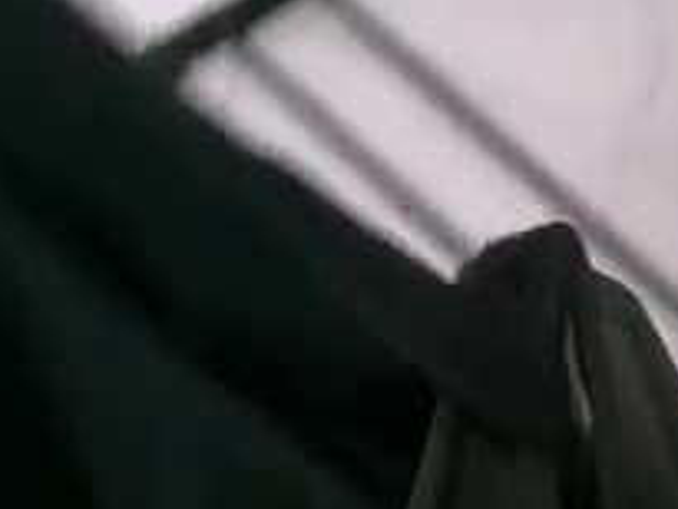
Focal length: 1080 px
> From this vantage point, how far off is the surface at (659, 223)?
The image puts the surface at (659, 223) at a depth of 1.26 meters.
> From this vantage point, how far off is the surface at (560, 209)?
The image puts the surface at (560, 209) at a depth of 1.25 meters.
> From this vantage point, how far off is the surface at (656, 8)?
The image puts the surface at (656, 8) at a depth of 1.43 meters.
